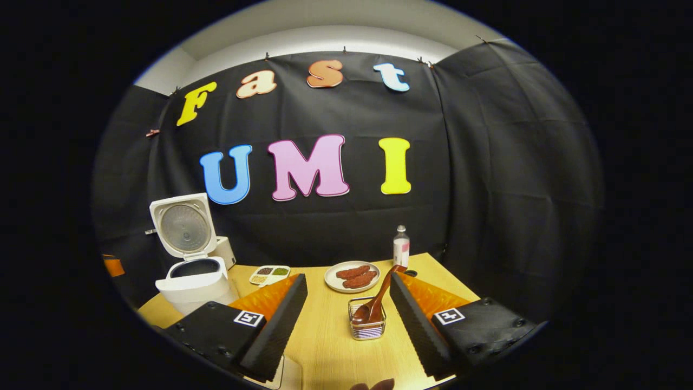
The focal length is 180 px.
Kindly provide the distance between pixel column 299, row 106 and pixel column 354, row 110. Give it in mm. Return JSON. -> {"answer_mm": 273}
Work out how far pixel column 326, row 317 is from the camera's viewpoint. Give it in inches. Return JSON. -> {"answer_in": 14.5}
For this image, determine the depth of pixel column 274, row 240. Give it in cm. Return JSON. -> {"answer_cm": 77.0}
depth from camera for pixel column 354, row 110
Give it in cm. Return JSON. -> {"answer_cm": 76.5}
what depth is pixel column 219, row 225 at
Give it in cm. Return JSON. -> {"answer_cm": 71.1}
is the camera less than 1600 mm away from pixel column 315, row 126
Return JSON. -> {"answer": true}
